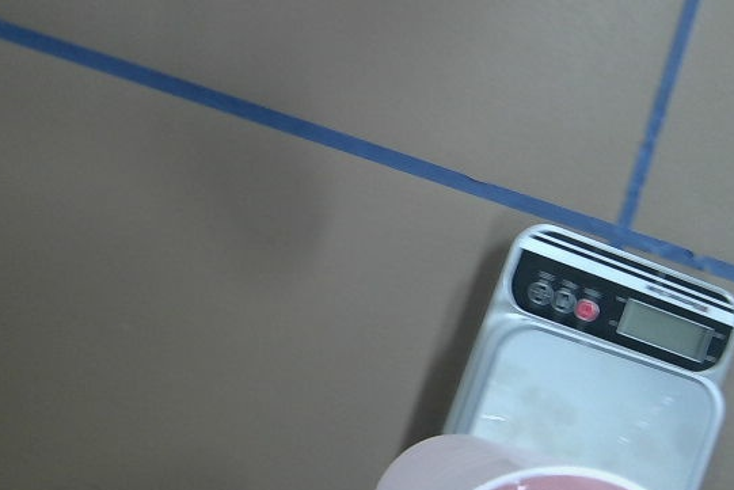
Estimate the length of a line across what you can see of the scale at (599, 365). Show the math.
Physical span ≈ 14.5 cm
Edges: (483, 323), (722, 407)
Span in pixels = sqrt((722 - 483)^2 + (407 - 323)^2) = 253 px
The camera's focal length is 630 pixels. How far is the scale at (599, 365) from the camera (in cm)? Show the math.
Distance from the camera = focal length * physical span / span in pixels = 630 * 14.5 / 253 = 36.1 cm
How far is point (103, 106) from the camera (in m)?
0.349
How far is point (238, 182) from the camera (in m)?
0.358
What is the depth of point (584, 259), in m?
0.359
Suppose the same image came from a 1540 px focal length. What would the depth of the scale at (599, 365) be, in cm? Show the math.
Distance from the camera = focal length * physical span / span in pixels = 1540 * 14.5 / 253 = 88.3 cm
